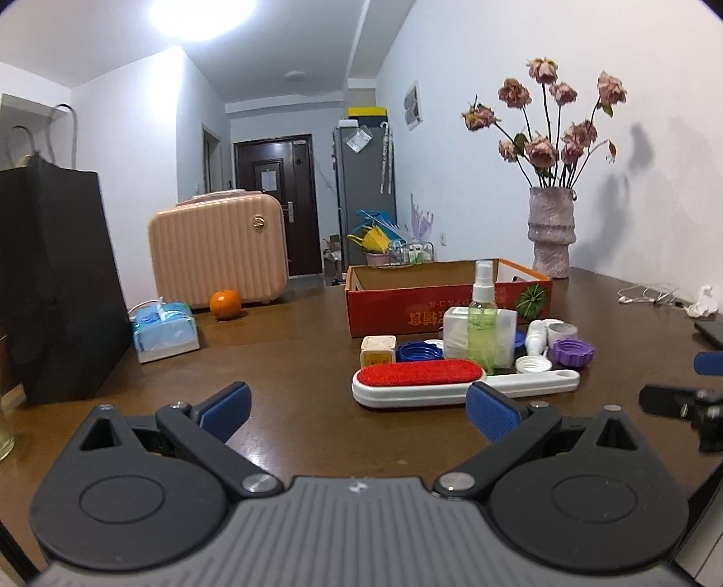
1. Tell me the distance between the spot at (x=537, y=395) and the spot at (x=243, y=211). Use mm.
Approximately 620 millimeters.
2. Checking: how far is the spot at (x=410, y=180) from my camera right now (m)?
Approximately 2.715 meters.
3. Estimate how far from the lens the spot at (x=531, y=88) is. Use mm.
Approximately 967 millimeters.
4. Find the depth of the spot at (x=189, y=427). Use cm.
Approximately 7.5 centimeters.
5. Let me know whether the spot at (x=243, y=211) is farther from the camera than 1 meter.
No.
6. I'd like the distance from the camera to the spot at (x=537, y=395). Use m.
Approximately 0.300 meters.
